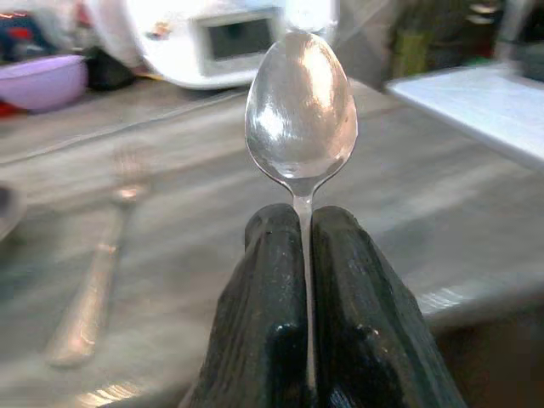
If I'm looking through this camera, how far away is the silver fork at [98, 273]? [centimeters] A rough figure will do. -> 21 cm.
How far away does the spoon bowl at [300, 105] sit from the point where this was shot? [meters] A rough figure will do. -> 0.12 m.
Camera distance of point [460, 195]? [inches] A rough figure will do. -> 9 in.
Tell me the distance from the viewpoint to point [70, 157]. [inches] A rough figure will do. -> 15 in.
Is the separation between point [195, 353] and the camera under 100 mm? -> No.
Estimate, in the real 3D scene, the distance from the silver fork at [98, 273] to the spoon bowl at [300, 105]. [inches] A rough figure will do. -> 6 in.
